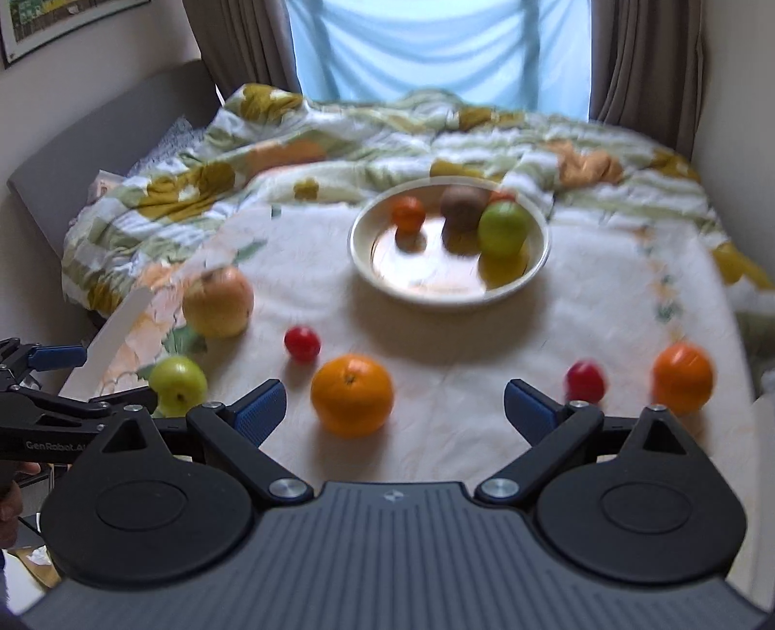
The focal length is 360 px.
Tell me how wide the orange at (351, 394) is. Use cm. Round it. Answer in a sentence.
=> Side to side, the width of the orange at (351, 394) is about 5 centimeters.
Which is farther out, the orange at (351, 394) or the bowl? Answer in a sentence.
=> Seen from the camera, of the orange at (351, 394) and the bowl the further one is the bowl.
